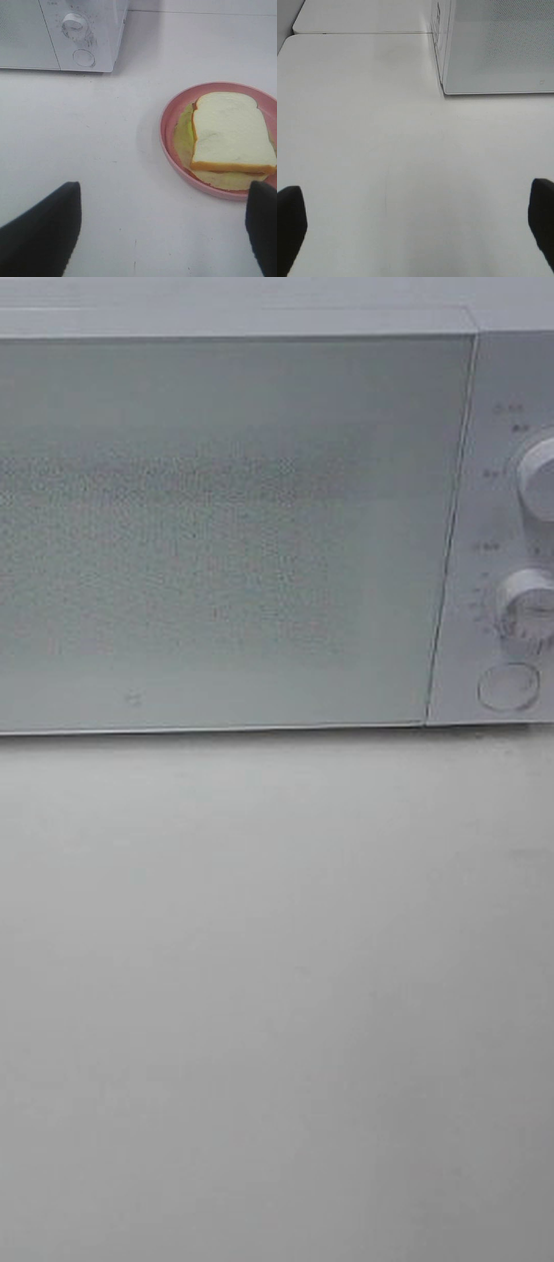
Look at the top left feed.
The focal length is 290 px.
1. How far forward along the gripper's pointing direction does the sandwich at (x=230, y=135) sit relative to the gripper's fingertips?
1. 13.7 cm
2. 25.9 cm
2.
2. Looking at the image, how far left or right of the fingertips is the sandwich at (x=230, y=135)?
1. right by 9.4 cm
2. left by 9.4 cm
1.
